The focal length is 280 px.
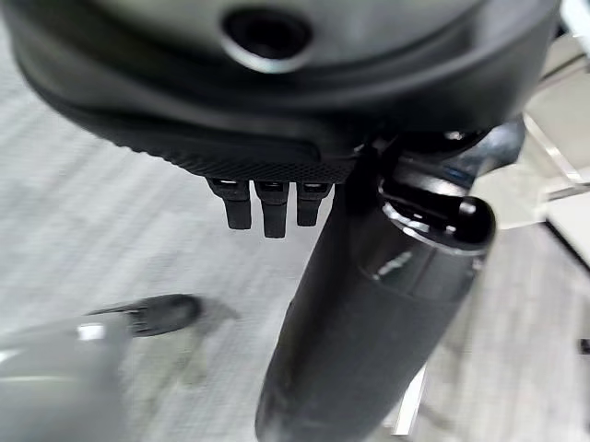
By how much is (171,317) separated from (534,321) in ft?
3.928

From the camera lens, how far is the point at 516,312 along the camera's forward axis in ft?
3.240

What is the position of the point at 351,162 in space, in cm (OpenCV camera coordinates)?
(1.1, -1.8, 7.1)

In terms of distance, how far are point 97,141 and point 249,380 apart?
0.599 meters

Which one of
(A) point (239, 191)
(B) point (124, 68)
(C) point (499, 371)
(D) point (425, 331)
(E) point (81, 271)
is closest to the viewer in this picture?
(B) point (124, 68)

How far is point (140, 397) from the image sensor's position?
0.521 m

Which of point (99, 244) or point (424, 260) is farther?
point (99, 244)

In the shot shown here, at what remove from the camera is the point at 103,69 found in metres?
0.048

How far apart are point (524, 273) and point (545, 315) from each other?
18.0cm

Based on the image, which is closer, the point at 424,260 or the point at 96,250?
the point at 424,260

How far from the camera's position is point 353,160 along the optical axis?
0.070 metres

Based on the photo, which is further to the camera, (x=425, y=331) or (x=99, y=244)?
(x=99, y=244)

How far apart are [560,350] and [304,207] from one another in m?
1.385

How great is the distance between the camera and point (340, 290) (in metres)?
0.075

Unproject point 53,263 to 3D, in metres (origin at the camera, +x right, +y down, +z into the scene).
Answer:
(-0.474, 0.060, 0.519)

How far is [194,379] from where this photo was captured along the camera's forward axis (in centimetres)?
55.8

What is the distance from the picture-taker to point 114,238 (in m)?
0.561

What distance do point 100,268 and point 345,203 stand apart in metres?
0.630

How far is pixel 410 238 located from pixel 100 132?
0.236ft

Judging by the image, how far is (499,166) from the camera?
0.209 ft

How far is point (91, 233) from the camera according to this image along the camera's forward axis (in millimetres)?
550

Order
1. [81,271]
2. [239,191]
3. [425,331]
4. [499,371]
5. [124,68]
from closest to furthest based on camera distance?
[124,68] < [425,331] < [239,191] < [81,271] < [499,371]

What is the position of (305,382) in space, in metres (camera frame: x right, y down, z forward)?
(-0.001, 0.048, 0.090)
